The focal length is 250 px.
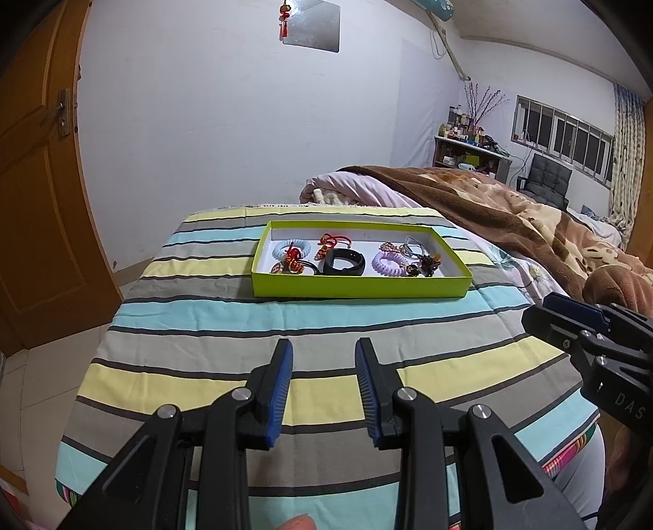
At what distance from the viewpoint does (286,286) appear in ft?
0.911

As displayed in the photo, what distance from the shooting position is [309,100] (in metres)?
1.259

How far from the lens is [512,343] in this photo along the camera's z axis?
0.235 m

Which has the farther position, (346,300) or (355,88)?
(355,88)

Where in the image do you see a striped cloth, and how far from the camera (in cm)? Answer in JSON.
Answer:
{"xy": [244, 327], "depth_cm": 24.6}

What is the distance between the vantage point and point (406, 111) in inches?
68.27

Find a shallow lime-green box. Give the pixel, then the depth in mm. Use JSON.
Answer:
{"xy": [359, 285], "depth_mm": 282}

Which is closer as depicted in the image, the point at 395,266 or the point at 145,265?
the point at 395,266

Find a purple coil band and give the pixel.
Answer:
(388,263)

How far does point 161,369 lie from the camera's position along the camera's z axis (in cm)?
18.7

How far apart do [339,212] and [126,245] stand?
1.179 metres

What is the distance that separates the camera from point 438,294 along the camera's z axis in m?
0.298

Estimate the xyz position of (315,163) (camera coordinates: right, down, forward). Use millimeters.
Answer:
(-65, -639, 1509)

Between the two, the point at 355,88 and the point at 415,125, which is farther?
the point at 415,125

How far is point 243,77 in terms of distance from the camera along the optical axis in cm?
98.2

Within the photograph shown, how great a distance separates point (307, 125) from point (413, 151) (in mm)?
1131

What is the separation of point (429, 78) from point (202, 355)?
2.543 m

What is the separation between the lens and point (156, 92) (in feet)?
2.513

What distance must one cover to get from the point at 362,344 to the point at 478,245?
0.554 meters

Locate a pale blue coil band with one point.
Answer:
(291, 248)

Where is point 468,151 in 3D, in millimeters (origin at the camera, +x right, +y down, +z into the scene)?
(1422, -1157, 2078)

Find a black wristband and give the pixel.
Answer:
(345, 263)
